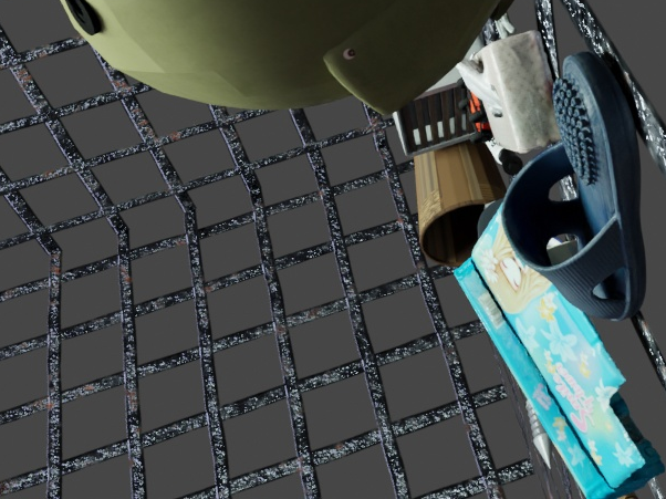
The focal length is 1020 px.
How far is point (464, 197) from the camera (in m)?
1.293
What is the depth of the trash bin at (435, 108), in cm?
122.3
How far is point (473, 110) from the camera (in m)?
1.054
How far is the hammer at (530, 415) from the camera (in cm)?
118.8
